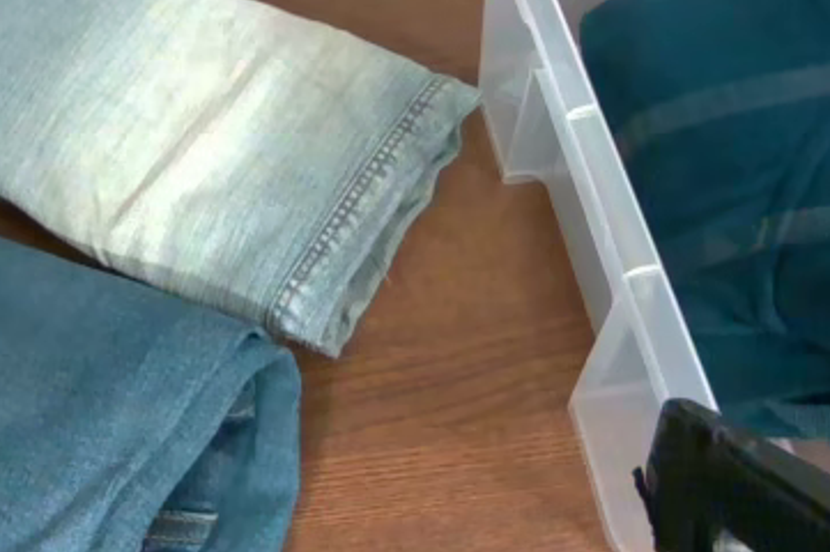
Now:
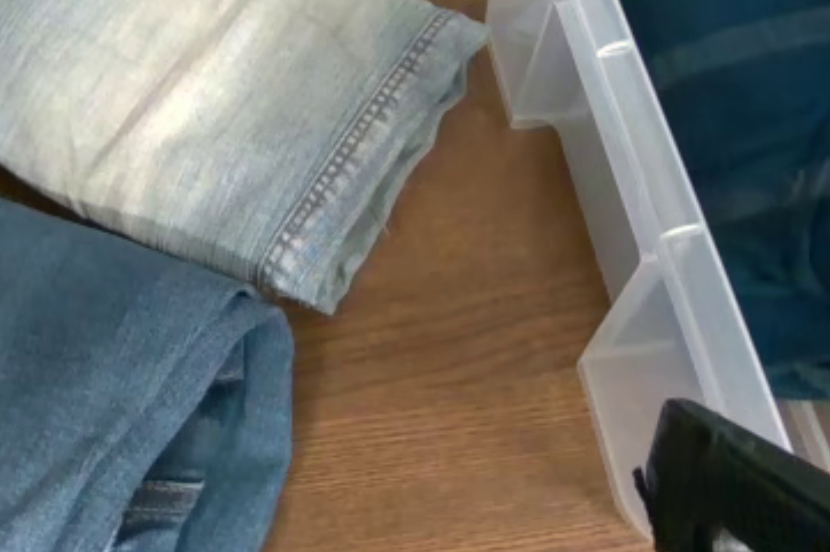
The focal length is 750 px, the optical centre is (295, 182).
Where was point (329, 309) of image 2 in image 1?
[335, 351]
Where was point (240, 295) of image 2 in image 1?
[251, 337]
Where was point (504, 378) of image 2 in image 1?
[499, 417]
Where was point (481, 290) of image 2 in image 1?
[477, 335]
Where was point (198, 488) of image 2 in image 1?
[212, 519]
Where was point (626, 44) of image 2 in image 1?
[591, 108]
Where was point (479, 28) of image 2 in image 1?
[471, 92]
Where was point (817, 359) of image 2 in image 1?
[785, 396]
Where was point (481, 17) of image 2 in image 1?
[474, 81]
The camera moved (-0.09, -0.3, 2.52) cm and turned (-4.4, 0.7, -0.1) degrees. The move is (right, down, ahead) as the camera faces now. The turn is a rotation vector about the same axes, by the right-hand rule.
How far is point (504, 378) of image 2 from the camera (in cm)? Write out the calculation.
Match in image 1: (499, 417)
Lens distortion: small
Corrected for the turn = (499, 417) rotated by (4.4, -0.7, 0.1) degrees = (485, 355)
Disparity in y = 355 - 378 = -23 px
Pixels from centre = 355 - 182 = 173 px
Depth = (focal length × move down - pixels from centre × move ahead) / disparity = (750 × (-0.3) - 173 × 2.52) / (-23) = (-225 - 435.96) / (-23) = -660.96 / (-23) = 28.7 cm
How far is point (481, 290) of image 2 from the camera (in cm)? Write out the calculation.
Match in image 1: (477, 335)
Lens distortion: small
Corrected for the turn = (477, 335) rotated by (4.4, -0.7, 0.1) degrees = (465, 276)
Disparity in x = 465 - 481 = -16 px
Pixels from centre = 465 - 295 = 170 px
Depth = (focal length × move right - pixels from centre × move ahead) / disparity = (750 × (-0.09) - 170 × 2.52) / (-16) = (-67.5 - 428.4) / (-16) = -495.9 / (-16) = 31.0 cm
